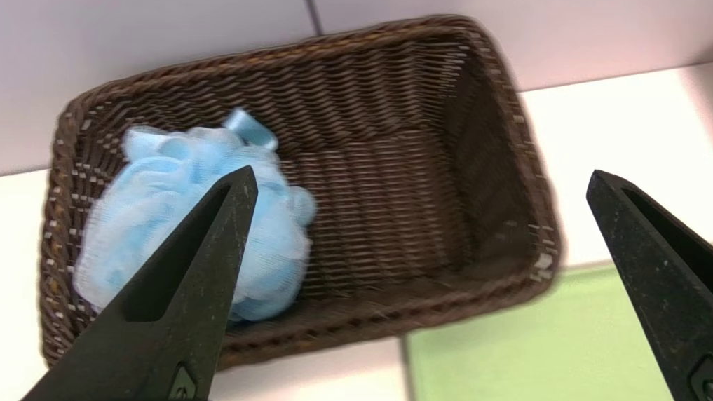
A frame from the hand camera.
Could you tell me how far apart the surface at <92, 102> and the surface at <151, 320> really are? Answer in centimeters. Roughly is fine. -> Looks like 30 cm.
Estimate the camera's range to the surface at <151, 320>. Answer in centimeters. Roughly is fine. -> 8 cm.
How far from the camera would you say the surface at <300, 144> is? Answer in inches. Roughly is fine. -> About 15 in from the camera.
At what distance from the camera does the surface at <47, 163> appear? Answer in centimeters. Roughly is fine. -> 44 cm.
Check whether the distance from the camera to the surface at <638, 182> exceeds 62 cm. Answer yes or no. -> no
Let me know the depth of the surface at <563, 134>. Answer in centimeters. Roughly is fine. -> 38 cm or so.
